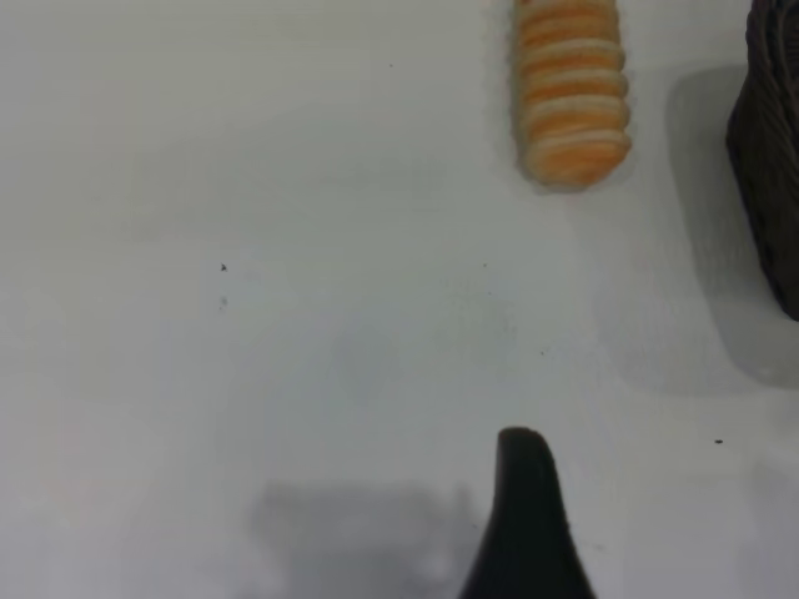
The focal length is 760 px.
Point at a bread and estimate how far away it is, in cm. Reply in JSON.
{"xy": [573, 94], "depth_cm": 43.2}
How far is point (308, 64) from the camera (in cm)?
48.0
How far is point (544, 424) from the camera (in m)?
0.428
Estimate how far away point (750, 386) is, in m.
0.435
